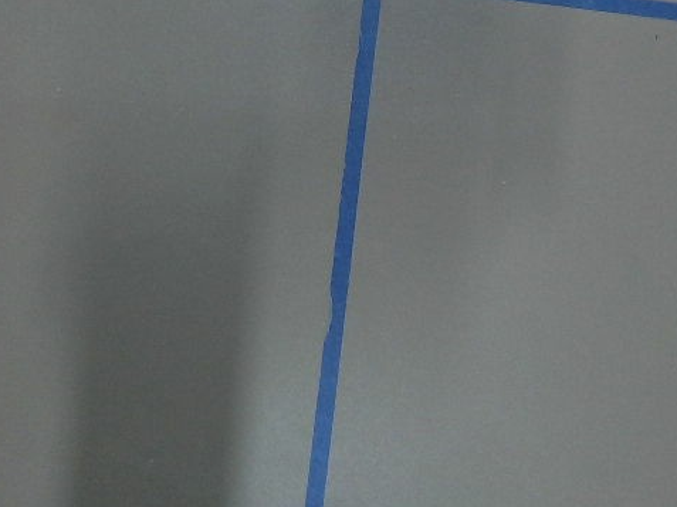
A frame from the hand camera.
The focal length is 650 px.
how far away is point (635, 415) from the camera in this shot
Estimated at 37.1 cm.
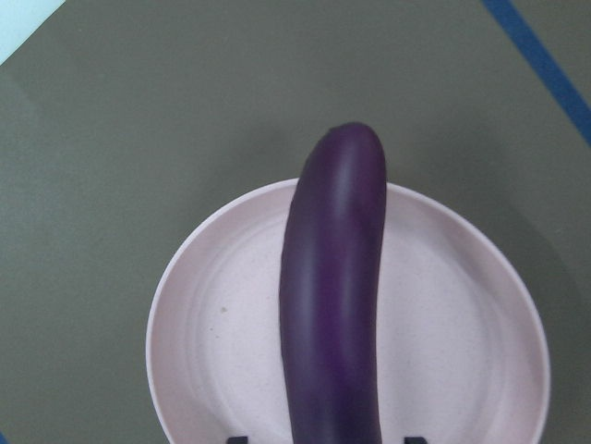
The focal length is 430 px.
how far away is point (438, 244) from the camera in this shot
Estimated at 21.6 cm.
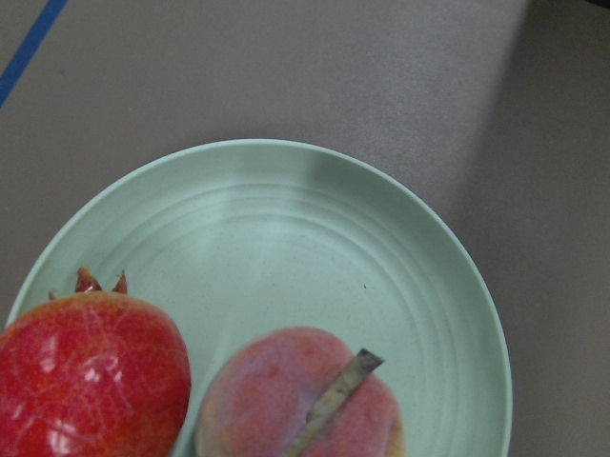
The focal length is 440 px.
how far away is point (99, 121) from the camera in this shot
Estimated at 24.2 cm.
